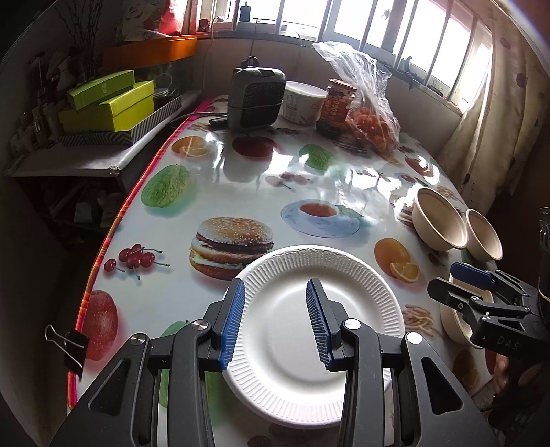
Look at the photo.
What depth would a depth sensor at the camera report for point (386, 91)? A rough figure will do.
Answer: around 0.54 m
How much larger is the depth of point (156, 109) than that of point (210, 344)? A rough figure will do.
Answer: around 0.35 m
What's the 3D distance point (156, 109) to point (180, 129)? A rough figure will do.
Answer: around 0.16 m
